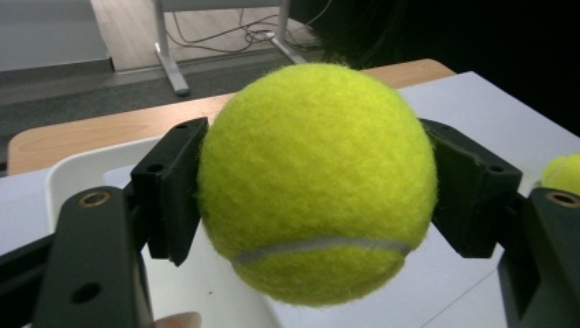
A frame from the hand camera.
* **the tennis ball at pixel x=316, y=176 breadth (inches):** 2.1
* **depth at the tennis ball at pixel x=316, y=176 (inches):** 2.0
